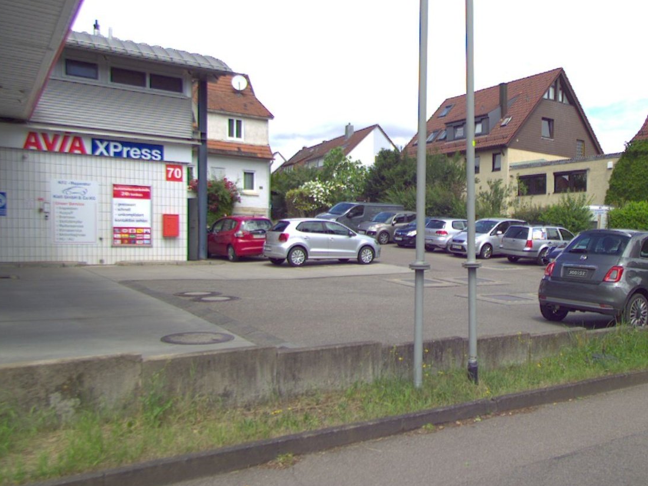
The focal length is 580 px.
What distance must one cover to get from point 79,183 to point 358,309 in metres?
12.0

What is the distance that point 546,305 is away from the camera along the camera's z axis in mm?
8792

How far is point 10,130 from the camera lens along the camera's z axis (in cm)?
1691

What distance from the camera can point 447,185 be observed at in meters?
34.7

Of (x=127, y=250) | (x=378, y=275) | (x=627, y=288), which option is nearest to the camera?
(x=627, y=288)

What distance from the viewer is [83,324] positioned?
6.90m

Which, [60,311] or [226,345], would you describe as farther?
[60,311]

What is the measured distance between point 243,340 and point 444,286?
8049mm

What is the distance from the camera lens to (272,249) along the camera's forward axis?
1814cm

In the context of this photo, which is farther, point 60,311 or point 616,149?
point 616,149

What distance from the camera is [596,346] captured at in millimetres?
6448

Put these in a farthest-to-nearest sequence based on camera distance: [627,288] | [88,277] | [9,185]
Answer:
[9,185], [88,277], [627,288]

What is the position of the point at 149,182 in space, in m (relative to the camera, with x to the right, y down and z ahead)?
(-5.14, -1.75, 18.63)

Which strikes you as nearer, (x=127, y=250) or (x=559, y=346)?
(x=559, y=346)

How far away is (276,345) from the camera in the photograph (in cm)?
599

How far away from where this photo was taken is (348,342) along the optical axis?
6037 mm

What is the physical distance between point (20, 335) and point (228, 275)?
340 inches

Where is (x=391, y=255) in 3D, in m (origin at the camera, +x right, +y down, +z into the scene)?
(2.64, 0.46, 22.57)

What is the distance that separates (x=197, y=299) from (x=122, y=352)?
3825 mm

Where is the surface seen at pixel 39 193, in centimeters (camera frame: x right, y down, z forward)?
(-764, -127, 1733)

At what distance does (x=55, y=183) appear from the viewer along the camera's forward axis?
1751cm

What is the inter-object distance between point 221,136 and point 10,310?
29.9 meters

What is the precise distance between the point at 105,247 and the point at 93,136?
3.07 meters
